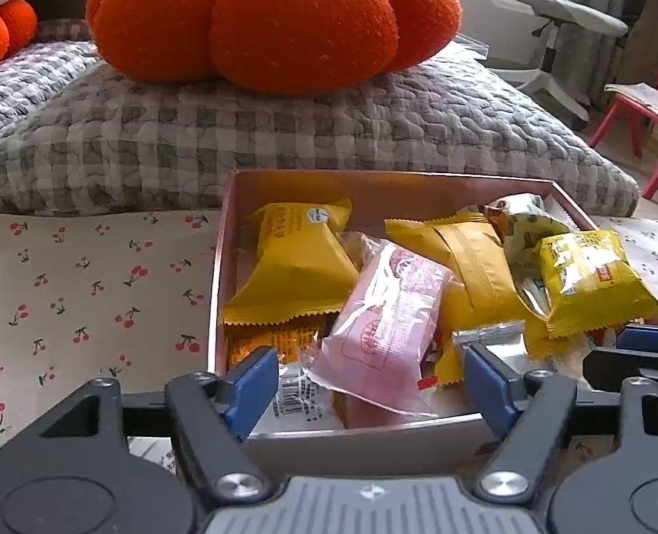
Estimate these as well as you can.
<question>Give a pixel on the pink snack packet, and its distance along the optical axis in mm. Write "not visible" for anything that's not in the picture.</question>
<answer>(384, 322), 164 mm</answer>
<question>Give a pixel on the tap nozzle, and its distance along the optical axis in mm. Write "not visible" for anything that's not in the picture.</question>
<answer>not visible</answer>
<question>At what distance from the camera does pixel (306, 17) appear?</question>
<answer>273 mm</answer>
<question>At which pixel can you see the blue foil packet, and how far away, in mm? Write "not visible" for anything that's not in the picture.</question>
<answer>not visible</answer>
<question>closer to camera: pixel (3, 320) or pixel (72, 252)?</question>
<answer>pixel (3, 320)</answer>
